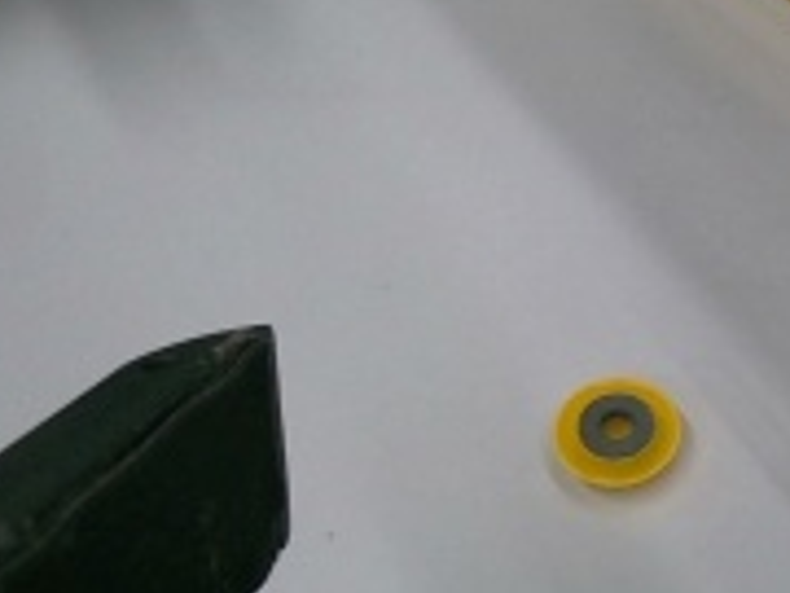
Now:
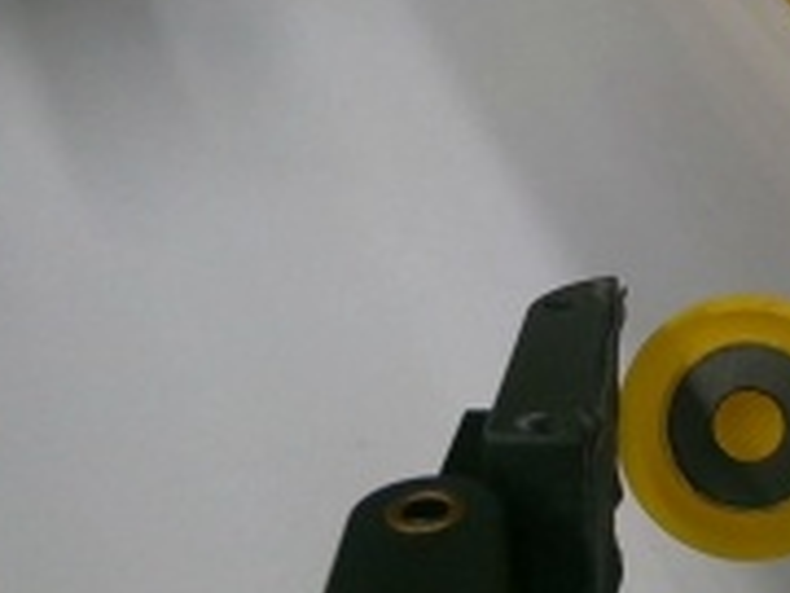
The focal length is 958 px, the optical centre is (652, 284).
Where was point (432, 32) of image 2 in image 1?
out of view
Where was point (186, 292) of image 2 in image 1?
[213, 186]
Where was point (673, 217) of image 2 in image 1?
[656, 112]
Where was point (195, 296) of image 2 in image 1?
[222, 189]
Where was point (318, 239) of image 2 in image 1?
[335, 143]
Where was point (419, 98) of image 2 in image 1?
[422, 42]
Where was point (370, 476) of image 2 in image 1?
[394, 308]
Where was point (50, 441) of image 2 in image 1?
[84, 302]
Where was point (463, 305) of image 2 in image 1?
[471, 181]
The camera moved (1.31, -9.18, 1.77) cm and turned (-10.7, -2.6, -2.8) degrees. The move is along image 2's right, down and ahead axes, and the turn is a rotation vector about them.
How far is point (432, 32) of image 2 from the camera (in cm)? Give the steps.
Match in image 1: out of view, so can't triangulate
Depth ≈ 31.6 cm
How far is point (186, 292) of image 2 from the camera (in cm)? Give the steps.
Match in image 1: (213, 186)
Lens distortion: small
With the camera's turn undone = (213, 186) rotated by (10.7, 2.6, 2.8) degrees = (258, -18)
Disparity in y = -18 - 292 = -310 px
Pixels from centre = -18 - 284 = -302 px
Depth = (focal length * move down - pixels from centre * move ahead) / disparity = (958 * (-9.18) - (-302) * 1.77) / (-310) = (-8794.44 - (-534.54)) / (-310) = -8259.9 / (-310) = 26.6 cm
